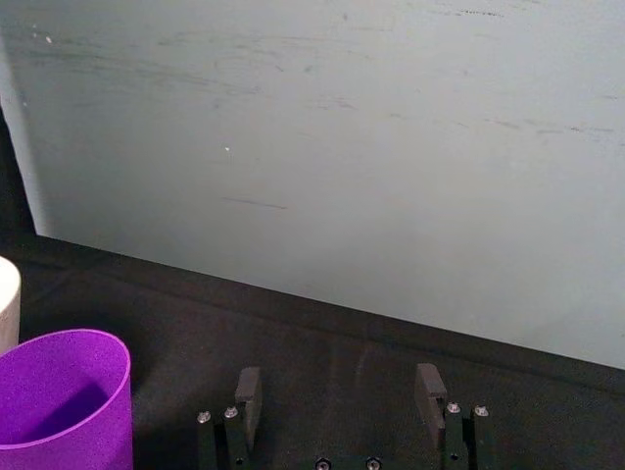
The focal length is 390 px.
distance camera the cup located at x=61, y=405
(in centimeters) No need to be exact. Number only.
20
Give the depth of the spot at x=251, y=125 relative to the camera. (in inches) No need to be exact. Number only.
25
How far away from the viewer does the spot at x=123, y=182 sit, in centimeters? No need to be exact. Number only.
73
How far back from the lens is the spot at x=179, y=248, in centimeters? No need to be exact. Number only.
77
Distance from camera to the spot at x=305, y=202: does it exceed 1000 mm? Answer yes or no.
No
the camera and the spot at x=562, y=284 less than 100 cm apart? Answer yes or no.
Yes
